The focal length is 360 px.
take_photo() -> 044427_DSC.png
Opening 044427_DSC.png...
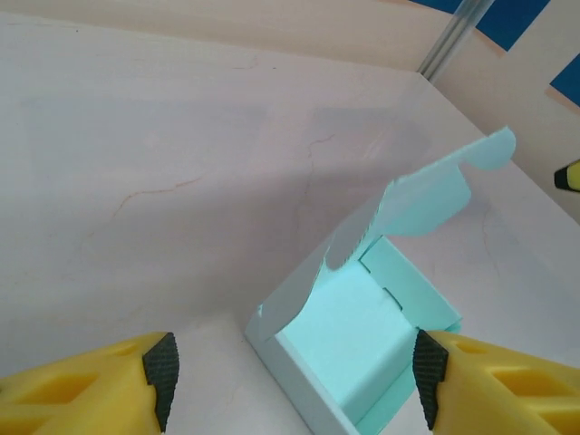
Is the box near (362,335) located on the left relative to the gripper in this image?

no

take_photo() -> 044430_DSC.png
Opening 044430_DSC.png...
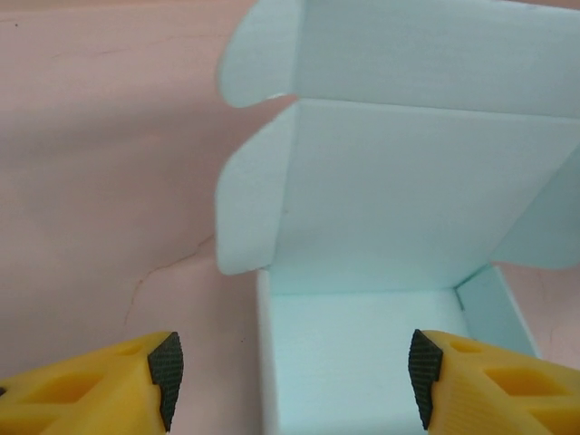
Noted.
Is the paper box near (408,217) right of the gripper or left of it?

right

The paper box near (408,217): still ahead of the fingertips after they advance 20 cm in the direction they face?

no

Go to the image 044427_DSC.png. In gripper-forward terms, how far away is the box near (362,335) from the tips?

~15.9 cm

